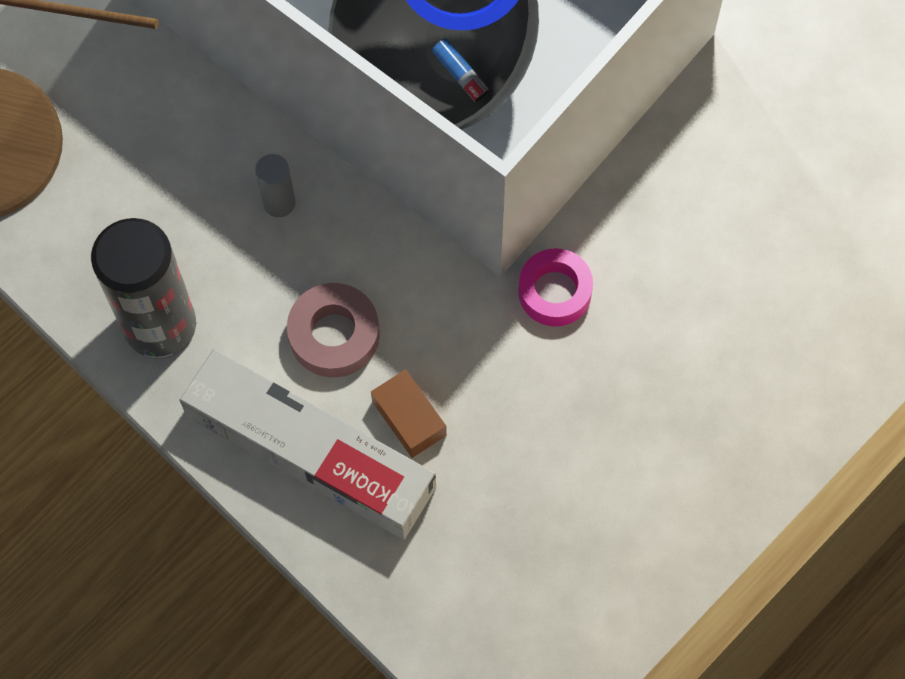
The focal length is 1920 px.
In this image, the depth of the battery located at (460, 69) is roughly 1.40 m.
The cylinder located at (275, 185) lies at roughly 1.37 m from the camera.
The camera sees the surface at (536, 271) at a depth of 1.38 m.
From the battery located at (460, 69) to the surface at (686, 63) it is 0.18 m.
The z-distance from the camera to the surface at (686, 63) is 1.46 m.
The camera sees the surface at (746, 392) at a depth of 1.37 m.
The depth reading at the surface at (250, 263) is 1.41 m.
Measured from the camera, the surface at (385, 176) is 1.40 m away.
